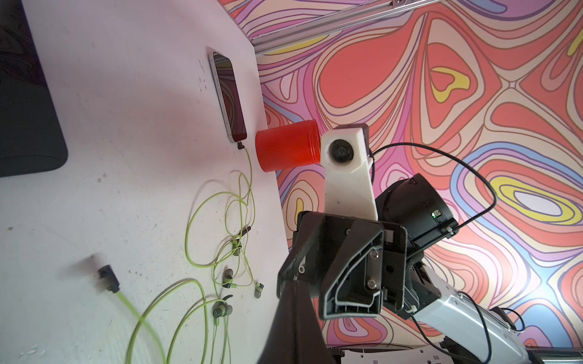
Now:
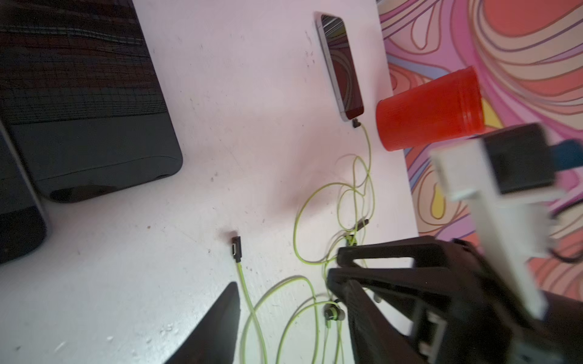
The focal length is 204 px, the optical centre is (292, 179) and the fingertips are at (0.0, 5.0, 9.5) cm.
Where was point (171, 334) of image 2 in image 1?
[34, 356]
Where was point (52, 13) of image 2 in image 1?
out of view
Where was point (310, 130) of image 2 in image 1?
[202, 145]
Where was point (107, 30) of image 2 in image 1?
out of view
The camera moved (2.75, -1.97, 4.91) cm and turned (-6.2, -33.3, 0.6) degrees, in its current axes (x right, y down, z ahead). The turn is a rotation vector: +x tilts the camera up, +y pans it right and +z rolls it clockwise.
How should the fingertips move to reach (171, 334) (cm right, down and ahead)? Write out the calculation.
Same point in image 1: (34, 356)
Lens distortion: small
With the camera's turn undone = (34, 356) rotated by (6.2, 33.3, -0.6) degrees = (232, 272)
Shift in y = 272 − 334 = -62 px
Pixels from centre = 272 − 179 = 93 px
Depth = (focal length × move down − pixels from centre × move ahead) ÷ shift = (204 × (-1.97) − 93 × 4.91) ÷ (-62) = (-401.88 − 456.63) ÷ (-62) = -858.51 ÷ (-62) = 13.8 cm
Right of the camera ≈ -8.2 cm
Down from the camera ≈ 9.9 cm
Offset = (right, down, depth) − fingertips = (-8.2, 9.9, 13.8) − (0.0, 5.0, 9.5) = (-8.2, 4.9, 4.3) cm
Between the fingers? no
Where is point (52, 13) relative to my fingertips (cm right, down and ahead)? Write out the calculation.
Same point in image 1: out of view, so can't triangulate
Estimated depth ≈ 11.2 cm
Right of the camera ≈ -13.3 cm
Down from the camera ≈ -8.6 cm
Offset = (right, down, depth) − fingertips = (-13.3, -8.6, 11.2) − (0.0, 5.0, 9.5) = (-13.3, -13.6, 1.7) cm
Between the fingers? no
